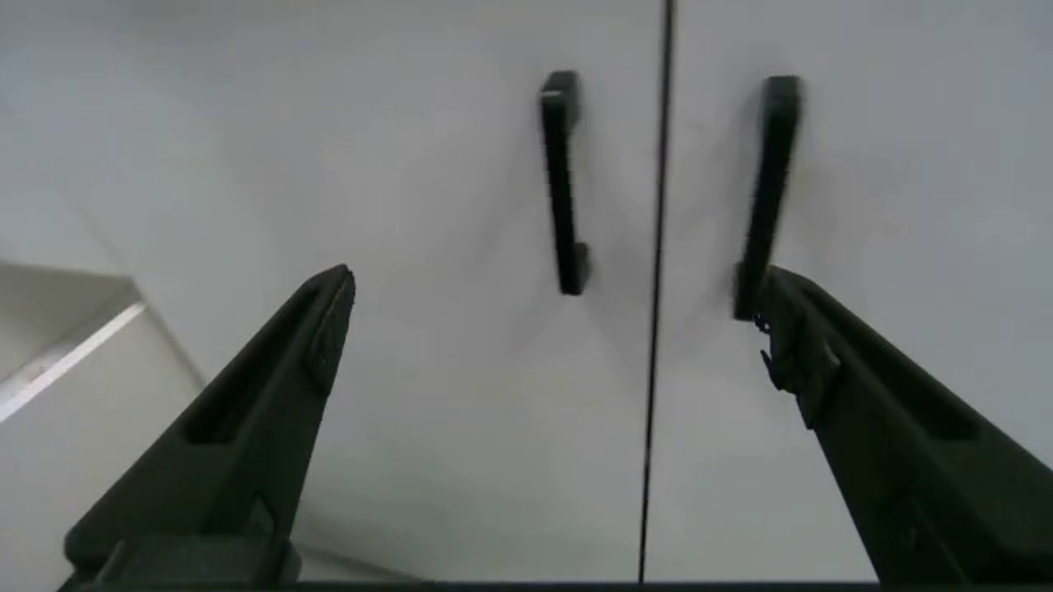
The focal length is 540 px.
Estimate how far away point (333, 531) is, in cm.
67.1
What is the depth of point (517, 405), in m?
0.374
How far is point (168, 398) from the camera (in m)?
0.478
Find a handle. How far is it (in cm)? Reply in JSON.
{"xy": [556, 99], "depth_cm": 20.2}
